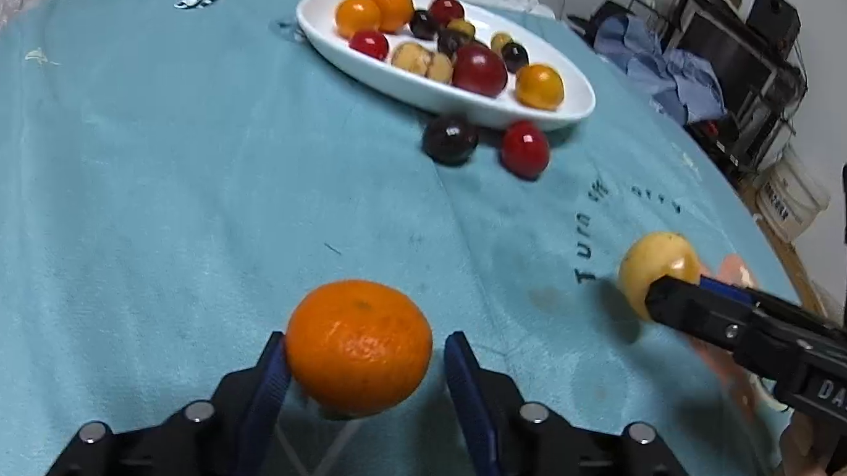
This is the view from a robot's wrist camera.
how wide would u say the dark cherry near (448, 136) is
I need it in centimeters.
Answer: 2.9 cm
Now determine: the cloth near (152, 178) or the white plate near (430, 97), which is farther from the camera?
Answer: the white plate
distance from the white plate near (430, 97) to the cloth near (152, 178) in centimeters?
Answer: 15.3 cm
